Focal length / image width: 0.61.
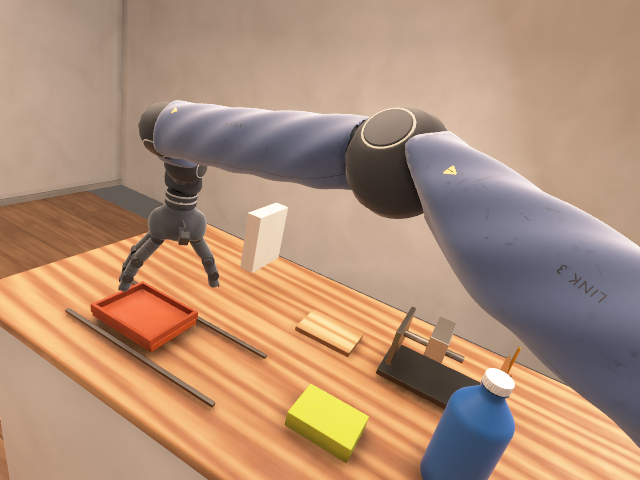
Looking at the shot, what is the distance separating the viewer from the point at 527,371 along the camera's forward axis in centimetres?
105.4

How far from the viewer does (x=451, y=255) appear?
1.102 feet

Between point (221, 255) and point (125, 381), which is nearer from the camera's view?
point (125, 381)

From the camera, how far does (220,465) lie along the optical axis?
2.117ft

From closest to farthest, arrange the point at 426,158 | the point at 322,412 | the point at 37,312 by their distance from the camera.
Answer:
the point at 426,158 < the point at 322,412 < the point at 37,312

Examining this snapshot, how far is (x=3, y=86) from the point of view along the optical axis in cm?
271.9

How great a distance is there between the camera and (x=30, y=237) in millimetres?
2676

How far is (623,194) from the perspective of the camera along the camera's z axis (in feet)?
6.80

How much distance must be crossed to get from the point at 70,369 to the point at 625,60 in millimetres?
2528

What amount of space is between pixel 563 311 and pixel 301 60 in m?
2.73

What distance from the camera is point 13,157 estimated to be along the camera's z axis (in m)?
2.93

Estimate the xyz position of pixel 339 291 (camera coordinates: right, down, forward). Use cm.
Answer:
(6.0, 15.7, 122.0)

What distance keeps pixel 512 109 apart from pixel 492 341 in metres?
1.44

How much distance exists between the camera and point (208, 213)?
3.43 metres

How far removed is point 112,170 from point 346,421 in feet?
12.15

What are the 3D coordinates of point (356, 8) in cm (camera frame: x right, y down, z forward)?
(22.1, -140.3, 241.8)

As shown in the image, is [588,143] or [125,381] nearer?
[125,381]

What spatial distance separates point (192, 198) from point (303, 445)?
0.50 meters

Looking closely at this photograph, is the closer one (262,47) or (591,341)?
(591,341)

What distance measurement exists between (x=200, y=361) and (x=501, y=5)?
7.479 ft

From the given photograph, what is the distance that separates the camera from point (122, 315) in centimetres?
87.5

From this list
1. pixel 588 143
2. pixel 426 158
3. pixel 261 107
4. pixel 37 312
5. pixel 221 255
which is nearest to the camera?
pixel 426 158

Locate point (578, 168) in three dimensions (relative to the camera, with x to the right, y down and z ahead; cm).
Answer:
(138.1, -38.2, 213.2)
